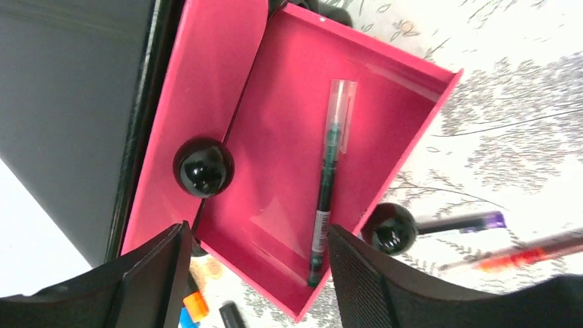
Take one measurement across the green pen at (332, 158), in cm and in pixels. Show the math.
Real size ~ 14.0 cm
Edge pixels: (313, 286), (344, 80)
Size in the image = sqrt((344 - 313)**2 + (286 - 80)**2) = 208 px
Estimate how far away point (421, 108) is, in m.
0.174
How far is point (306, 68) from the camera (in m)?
0.206
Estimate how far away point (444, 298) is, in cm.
6.2
